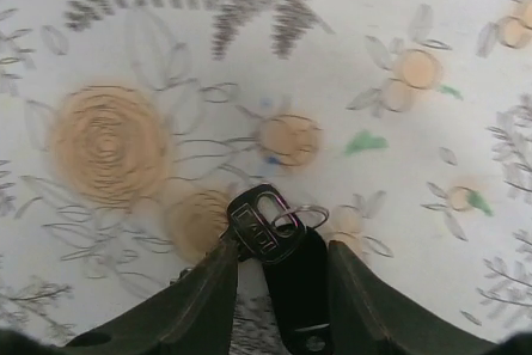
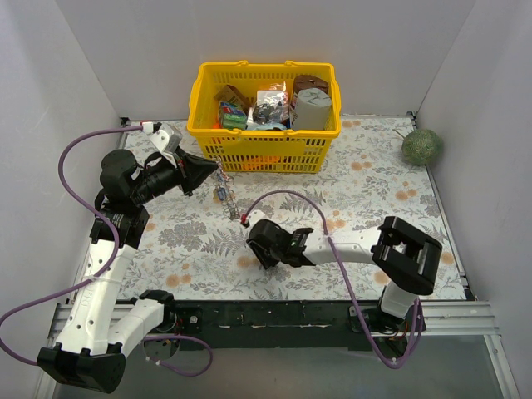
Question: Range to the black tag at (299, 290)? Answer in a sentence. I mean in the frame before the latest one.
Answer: The black tag at (299, 290) lies at roughly 15.6 cm from the camera.

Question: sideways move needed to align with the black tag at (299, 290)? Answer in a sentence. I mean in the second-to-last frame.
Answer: Compared with the fingertips, the black tag at (299, 290) sits off to the side by 0.6 cm right.

